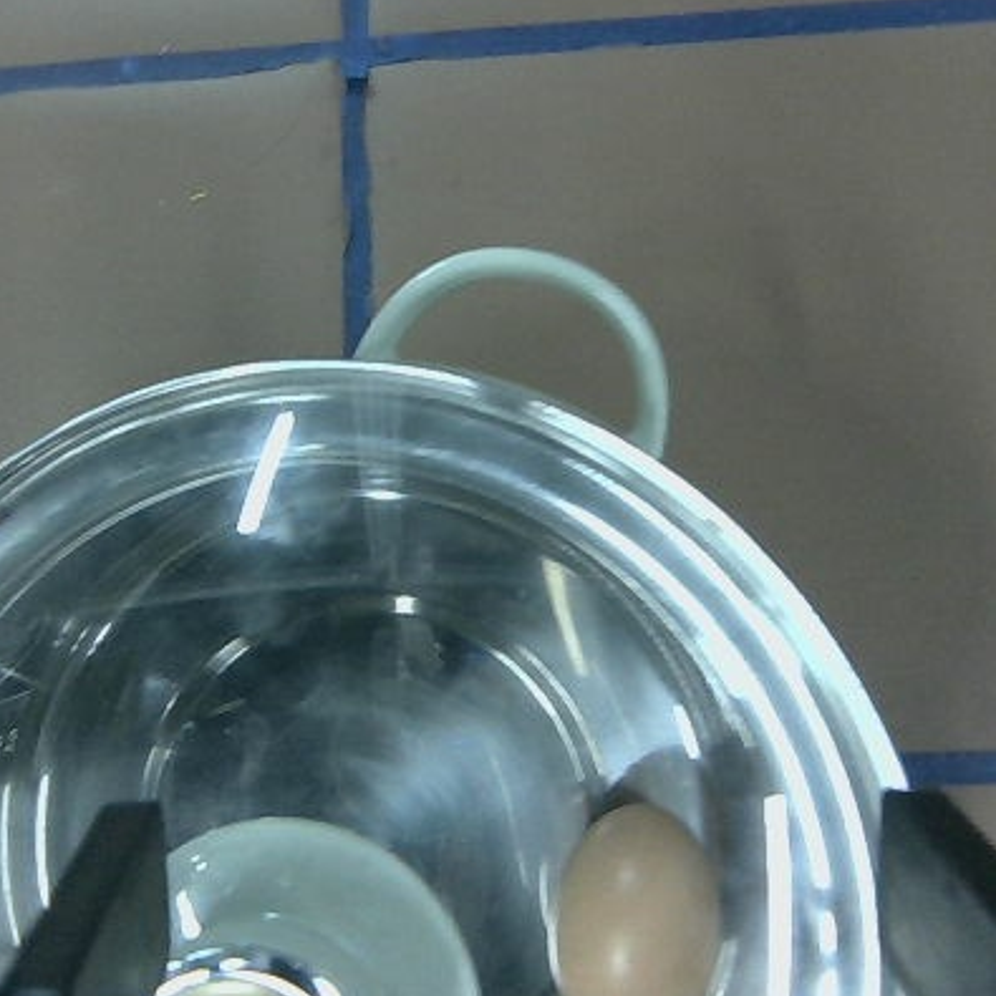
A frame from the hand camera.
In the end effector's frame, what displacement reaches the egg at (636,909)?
4.0 cm right / 8.2 cm down / 12.6 cm forward.
